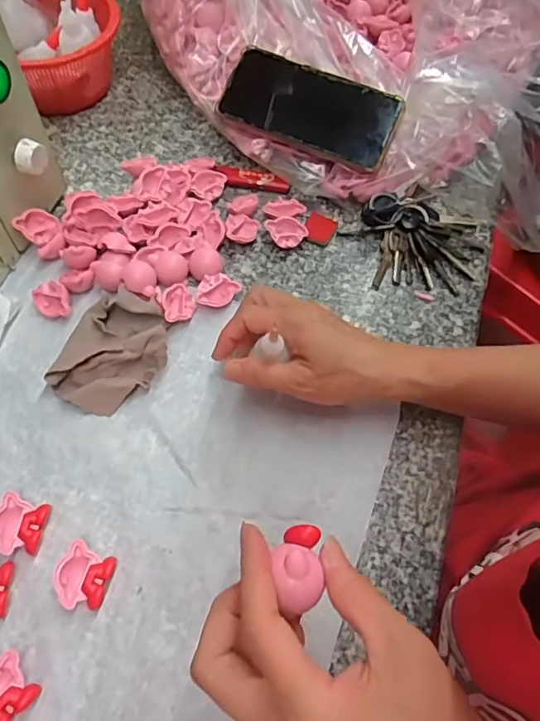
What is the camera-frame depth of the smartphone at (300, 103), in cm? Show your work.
Opposite edges: (228, 81), (393, 137)
True size across the line of sight ≈ 16.2 cm
Size in pixels = √((393 − 228)² + (137 − 81)²) = 174 px
Focal length ≈ 530 px
Distance from the camera = focal length × true size ÷ size in pixels = 530 × 16.2 ÷ 174 = 49.3 cm
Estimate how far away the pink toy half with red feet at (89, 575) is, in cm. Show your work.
Opposite edges: (95, 553), (67, 610)
True size across the line of sight ≈ 4.0 cm
Size in pixels = √((95 − 67)² + (610 − 553)²) = 64 px
Distance from the camera = focal length × true size ÷ size in pixels = 530 × 4.0 ÷ 64 = 33.1 cm
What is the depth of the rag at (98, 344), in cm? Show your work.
Opposite edges: (151, 298), (80, 409)
True size across the line of sight ≈ 10.1 cm
Size in pixels = √((151 − 80)² + (409 − 298)²) = 132 px
Distance from the camera = focal length × true size ÷ size in pixels = 530 × 10.1 ÷ 132 = 40.6 cm
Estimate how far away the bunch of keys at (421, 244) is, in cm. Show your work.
Opposite edges: (363, 229), (476, 229)
True size across the line of sight ≈ 10.1 cm
Size in pixels = 476 − 363 = 113 px
Distance from the camera = focal length × true size ÷ size in pixels = 530 × 10.1 ÷ 113 = 47.4 cm
